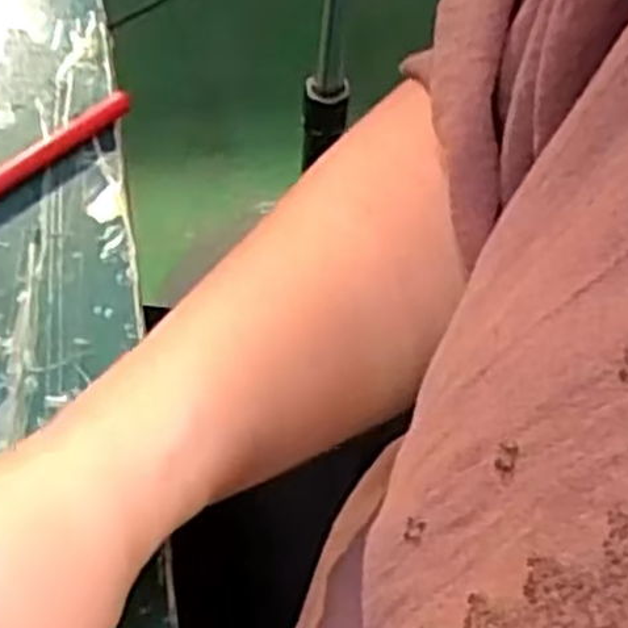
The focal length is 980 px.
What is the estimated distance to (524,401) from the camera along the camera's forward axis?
7.83 inches

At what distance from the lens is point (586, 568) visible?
0.588 feet

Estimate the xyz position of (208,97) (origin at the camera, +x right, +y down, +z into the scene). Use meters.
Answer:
(-0.148, -0.297, 1.379)

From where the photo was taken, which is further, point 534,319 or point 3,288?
point 3,288

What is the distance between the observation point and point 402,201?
31.2cm

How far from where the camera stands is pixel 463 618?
0.20 metres

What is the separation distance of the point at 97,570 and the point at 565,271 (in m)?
0.13

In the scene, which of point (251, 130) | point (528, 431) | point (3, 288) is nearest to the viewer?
point (528, 431)

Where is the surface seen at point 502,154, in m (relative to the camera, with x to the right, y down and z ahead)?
(0.053, -0.045, 0.285)

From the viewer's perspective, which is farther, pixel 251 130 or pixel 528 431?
pixel 251 130

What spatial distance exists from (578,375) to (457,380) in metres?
0.04

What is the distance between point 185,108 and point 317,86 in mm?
516

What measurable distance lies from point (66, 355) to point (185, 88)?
1089 millimetres

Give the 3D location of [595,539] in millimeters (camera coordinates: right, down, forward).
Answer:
(52, 42, 179)

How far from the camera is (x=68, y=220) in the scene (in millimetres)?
367

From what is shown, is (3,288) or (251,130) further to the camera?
(251,130)

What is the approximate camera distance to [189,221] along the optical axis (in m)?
1.28

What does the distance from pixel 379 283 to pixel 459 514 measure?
106mm

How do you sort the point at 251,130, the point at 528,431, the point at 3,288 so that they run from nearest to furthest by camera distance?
the point at 528,431, the point at 3,288, the point at 251,130

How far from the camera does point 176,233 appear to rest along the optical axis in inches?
50.39

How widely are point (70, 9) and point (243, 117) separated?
101.0 centimetres

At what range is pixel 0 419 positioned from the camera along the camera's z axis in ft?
1.04

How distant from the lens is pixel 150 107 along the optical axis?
4.442ft
